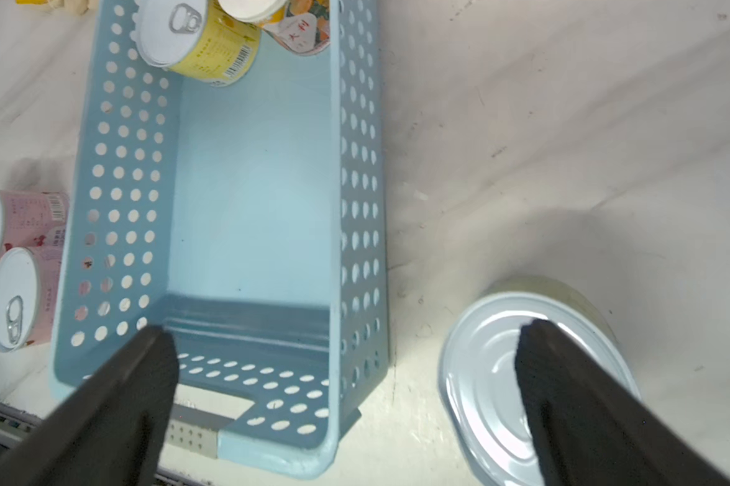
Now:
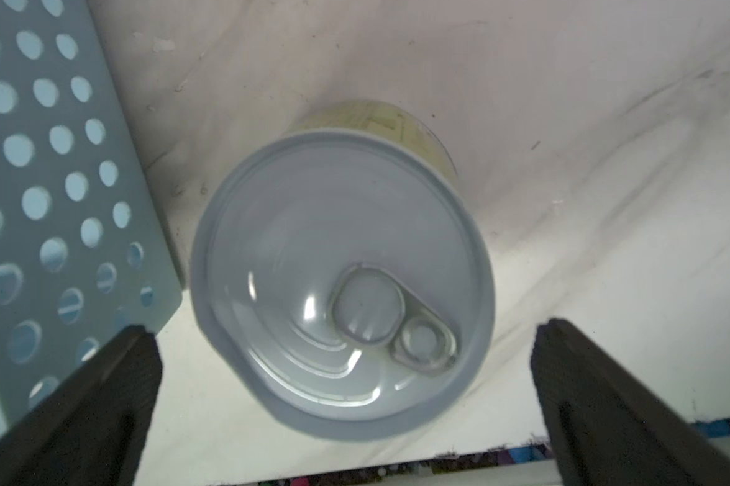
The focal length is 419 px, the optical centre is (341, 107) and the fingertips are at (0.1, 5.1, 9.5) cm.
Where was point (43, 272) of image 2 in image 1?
[349, 316]
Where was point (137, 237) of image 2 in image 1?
[378, 315]
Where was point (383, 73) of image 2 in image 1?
[575, 267]
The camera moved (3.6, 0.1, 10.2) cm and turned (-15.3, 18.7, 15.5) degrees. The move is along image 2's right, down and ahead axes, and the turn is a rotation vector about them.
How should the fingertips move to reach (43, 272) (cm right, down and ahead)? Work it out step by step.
Match in image 1: (349, 316)
Lens distortion: small
Corrected for the turn = (349, 316) rotated by (15.3, -18.7, -15.5) degrees = (254, 203)
Disparity in x = 254 - 43 = 211 px
Pixels from centre = 254 - 341 = -87 px
Depth = (focal length × move right - pixels from centre × move ahead) / disparity = (419 × 3.6 - (-87) × 10.2) / 211 = (1508.4 - (-887.4)) / 211 = 2395.8 / 211 = 11.4 cm
Right of the camera ≈ -8.1 cm
Down from the camera ≈ 4.2 cm
From the fingertips = (right, down, depth) - fingertips = (-8.1, 4.2, 11.4) - (0.1, 5.1, 9.5) = (-8.2, -0.9, 1.9) cm
Between the fingers? no
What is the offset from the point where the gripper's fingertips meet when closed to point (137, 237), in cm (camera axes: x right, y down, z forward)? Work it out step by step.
Match in image 1: (378, 315)
Lens distortion: small
Corrected for the turn = (378, 315) rotated by (15.3, -18.7, -15.5) degrees = (279, 193)
Disparity in x = 279 - 137 = 142 px
Pixels from centre = 279 - 341 = -62 px
Depth = (focal length × move right - pixels from centre × move ahead) / disparity = (419 × 3.6 - (-62) × 10.2) / 142 = (1508.4 - (-632.4)) / 142 = 2140.8 / 142 = 15.1 cm
Right of the camera ≈ -7.4 cm
Down from the camera ≈ 4.4 cm
From the fingertips = (right, down, depth) - fingertips = (-7.4, 4.4, 15.1) - (0.1, 5.1, 9.5) = (-7.5, -0.7, 5.6) cm
Between the fingers? no
